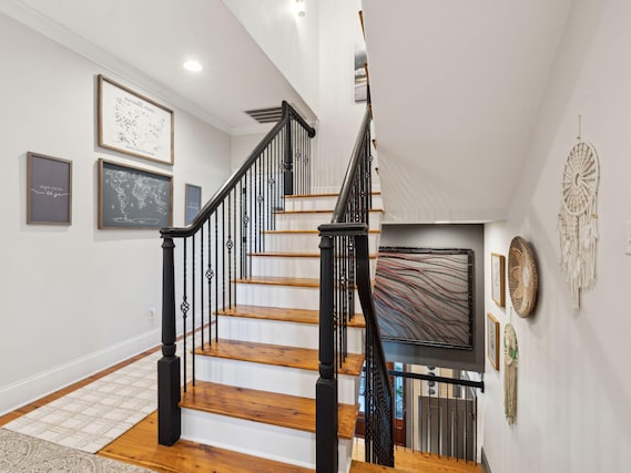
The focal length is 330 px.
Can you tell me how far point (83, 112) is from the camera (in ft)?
8.38

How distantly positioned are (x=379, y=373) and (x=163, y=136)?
3032 mm

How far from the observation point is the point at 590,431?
5.01ft

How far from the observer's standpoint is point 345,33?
450cm

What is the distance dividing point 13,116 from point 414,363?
458 centimetres

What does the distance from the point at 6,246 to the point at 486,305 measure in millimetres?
4437

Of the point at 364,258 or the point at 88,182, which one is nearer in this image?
the point at 364,258

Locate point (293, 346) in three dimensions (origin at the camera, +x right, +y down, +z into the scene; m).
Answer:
(-0.14, 0.70, 2.10)

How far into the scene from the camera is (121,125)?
2.89 metres

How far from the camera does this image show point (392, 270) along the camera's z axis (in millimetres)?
4438

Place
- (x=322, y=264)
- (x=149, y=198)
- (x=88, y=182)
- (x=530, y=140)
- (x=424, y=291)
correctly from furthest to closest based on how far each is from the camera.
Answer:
(x=424, y=291)
(x=149, y=198)
(x=88, y=182)
(x=530, y=140)
(x=322, y=264)

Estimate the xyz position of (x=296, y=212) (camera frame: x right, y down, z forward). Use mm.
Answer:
(-181, -228, 3102)

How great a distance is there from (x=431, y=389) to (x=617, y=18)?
4.30 metres

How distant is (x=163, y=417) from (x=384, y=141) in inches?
84.9

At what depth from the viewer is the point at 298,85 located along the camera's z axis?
146 inches

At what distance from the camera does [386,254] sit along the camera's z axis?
4478 millimetres

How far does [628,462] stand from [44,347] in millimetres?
3231

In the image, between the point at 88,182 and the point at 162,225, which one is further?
the point at 162,225

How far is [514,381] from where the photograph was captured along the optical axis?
2.66m

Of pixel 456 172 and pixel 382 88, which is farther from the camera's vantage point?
pixel 456 172

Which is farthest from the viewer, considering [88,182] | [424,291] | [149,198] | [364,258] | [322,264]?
[424,291]

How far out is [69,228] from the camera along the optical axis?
8.11 ft

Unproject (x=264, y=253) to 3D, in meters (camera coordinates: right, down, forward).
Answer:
(-0.45, 0.15, 2.89)
